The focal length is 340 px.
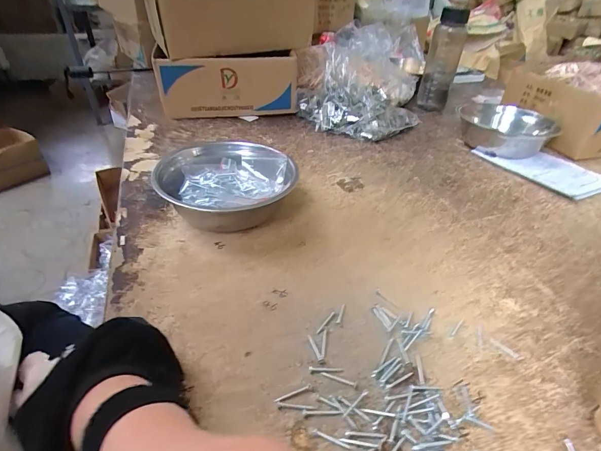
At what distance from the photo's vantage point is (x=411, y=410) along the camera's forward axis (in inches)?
11.75

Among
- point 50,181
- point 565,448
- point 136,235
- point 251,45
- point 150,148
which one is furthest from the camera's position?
point 50,181

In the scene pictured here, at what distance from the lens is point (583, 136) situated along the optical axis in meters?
0.709

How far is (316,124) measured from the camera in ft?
2.638

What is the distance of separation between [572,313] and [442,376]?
0.669 ft

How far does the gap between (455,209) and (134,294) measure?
0.490 m

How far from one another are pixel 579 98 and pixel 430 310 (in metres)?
0.663

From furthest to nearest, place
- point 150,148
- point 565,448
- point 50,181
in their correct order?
1. point 50,181
2. point 150,148
3. point 565,448

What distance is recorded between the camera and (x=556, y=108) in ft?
2.499

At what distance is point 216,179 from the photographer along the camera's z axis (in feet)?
1.595

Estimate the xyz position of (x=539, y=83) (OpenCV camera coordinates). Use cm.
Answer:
(56.4, -33.7, 80.2)

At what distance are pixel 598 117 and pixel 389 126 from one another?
16.09 inches

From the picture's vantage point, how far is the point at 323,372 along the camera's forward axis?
325 millimetres

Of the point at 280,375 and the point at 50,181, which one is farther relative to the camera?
the point at 50,181

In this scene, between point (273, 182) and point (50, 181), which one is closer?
point (273, 182)

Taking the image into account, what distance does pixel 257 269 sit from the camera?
0.431 m

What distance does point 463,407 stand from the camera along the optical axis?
30.7cm

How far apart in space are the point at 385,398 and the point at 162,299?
256mm

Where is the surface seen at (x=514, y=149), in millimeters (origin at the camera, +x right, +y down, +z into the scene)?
(429, -152, 681)

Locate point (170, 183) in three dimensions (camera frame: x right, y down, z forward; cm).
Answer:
(-18.3, -5.9, 48.1)

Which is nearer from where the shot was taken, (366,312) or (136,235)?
(366,312)

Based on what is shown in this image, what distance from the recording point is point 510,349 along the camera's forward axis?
35.6 centimetres

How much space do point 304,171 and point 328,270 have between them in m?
0.269
